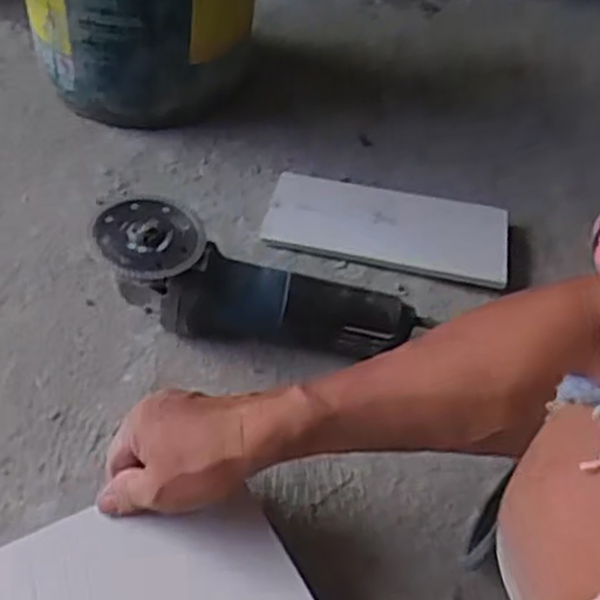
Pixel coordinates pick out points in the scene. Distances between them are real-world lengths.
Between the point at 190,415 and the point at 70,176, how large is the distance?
0.389 metres

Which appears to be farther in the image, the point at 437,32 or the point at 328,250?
the point at 437,32

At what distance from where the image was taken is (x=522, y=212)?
83.2 centimetres

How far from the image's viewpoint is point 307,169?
845 millimetres

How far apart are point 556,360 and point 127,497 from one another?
0.284 metres

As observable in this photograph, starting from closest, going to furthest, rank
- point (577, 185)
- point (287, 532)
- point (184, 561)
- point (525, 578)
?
1. point (525, 578)
2. point (184, 561)
3. point (287, 532)
4. point (577, 185)

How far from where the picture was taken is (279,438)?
475 mm

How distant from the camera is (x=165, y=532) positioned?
0.526m

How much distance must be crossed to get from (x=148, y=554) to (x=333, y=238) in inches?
14.53

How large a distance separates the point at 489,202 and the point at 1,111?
1.804 feet

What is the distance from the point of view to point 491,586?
0.577 meters

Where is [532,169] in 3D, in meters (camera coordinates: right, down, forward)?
(0.263, -0.150, 0.902)

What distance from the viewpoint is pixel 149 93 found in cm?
82.8

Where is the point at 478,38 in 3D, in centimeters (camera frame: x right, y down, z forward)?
(24.9, -36.8, 108.7)

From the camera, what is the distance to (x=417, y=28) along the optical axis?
3.555ft

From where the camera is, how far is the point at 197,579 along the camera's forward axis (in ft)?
1.686

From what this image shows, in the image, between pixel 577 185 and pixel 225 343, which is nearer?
pixel 225 343

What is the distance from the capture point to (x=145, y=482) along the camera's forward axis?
495 mm

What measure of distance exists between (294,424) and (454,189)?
0.453 m

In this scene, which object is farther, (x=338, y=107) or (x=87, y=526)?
(x=338, y=107)

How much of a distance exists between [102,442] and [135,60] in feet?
1.352

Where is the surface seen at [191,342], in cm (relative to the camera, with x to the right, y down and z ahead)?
(-9.6, 3.7, 67.9)

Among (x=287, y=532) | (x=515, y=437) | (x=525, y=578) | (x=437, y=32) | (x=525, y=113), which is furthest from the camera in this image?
(x=437, y=32)
